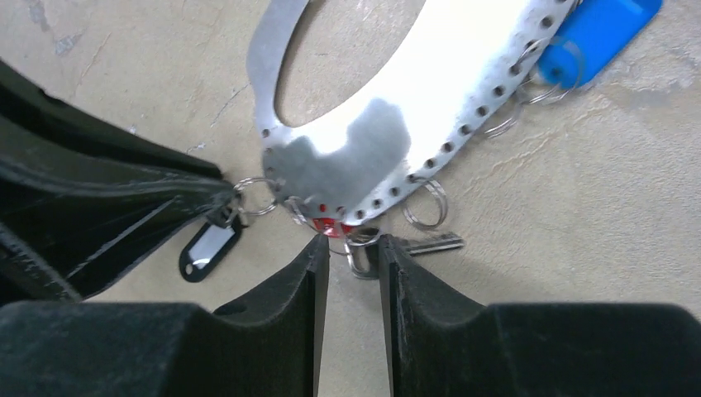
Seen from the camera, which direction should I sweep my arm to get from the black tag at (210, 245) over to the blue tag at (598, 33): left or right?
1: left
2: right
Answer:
2: right
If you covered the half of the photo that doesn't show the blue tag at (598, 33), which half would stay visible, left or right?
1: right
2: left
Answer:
1: right
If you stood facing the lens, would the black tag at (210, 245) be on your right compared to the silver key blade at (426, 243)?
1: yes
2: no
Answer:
1: yes
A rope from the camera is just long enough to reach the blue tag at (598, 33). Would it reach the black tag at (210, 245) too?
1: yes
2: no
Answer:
2: no
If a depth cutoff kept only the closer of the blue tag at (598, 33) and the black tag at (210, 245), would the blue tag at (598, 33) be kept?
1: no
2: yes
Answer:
2: yes
